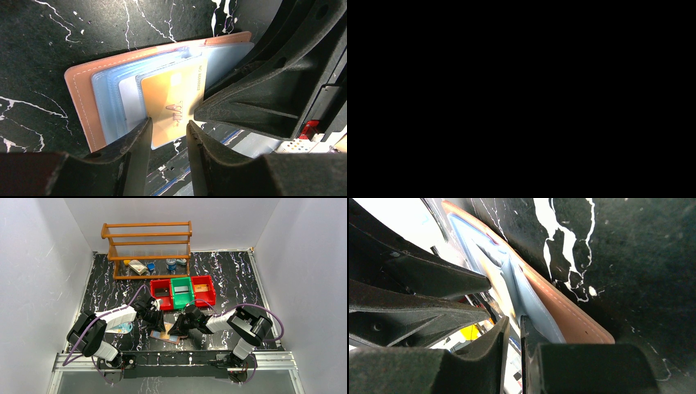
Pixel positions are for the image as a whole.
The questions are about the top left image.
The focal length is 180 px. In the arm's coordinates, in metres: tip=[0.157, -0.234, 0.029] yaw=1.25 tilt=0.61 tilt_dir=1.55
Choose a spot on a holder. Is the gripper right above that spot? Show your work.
Holder: at (104, 98)
Where the gripper would land: (163, 116)
Offset right in the image ≈ -0.041 m
Offset up in the image ≈ 0.039 m
Image right, in the arm's axes = (cos(yaw), sin(yaw)) = (cos(1.25), sin(1.25)) = (0.315, 0.949)
Image up, in the arm's axes = (-sin(yaw), cos(yaw)) = (-0.949, 0.315)
Move = offset right · image right + offset up · image up = -0.041 · (0.315, 0.949) + 0.039 · (-0.949, 0.315) = (-0.050, -0.027) m
Goal = tip + move = (0.157, -0.234) + (-0.050, -0.027) = (0.107, -0.261) m
Distance to move = √((-0.050)² + (-0.027)²) = 0.057 m
Lined up (within 0.02 m)? 0.057 ≥ 0.02, so no
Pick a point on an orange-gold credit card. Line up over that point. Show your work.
Orange-gold credit card: at (167, 98)
Where the gripper would land: (163, 116)
Offset right in the image ≈ 0.005 m
Offset up in the image ≈ 0.017 m
Image right, in the arm's axes = (cos(yaw), sin(yaw)) = (cos(1.25), sin(1.25)) = (0.315, 0.949)
Image up, in the arm's axes = (-sin(yaw), cos(yaw)) = (-0.949, 0.315)
Move = offset right · image right + offset up · image up = 0.005 · (0.315, 0.949) + 0.017 · (-0.949, 0.315) = (-0.015, 0.010) m
Goal = tip + move = (0.157, -0.234) + (-0.015, 0.010) = (0.142, -0.224) m
Distance to move = √((-0.015)² + 0.010²) = 0.018 m
Lined up before moving (within 0.02 m)? 0.018 < 0.02, so yes
